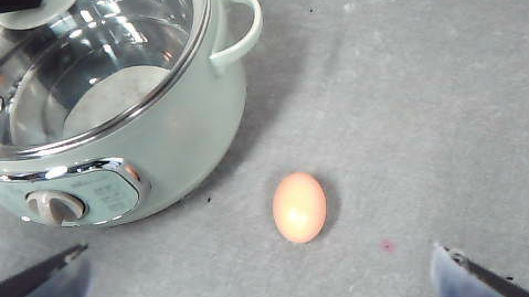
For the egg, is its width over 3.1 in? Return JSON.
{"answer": false}

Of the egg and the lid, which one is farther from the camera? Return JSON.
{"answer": "lid"}

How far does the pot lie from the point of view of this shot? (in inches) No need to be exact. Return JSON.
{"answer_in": 13}

